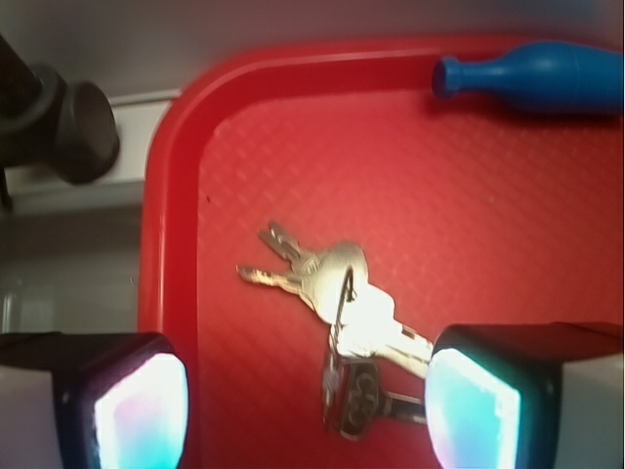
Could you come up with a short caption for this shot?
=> Reaching for the keys on a red tray.
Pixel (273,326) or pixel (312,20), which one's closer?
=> pixel (273,326)
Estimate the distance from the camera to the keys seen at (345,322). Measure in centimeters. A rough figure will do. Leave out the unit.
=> 12
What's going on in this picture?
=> A gripper with two glowing fingertips hovers over a red tray holding a bunch of keys on a ring and a blue bottle-shaped object.
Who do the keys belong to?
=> Can't tell from the photo.
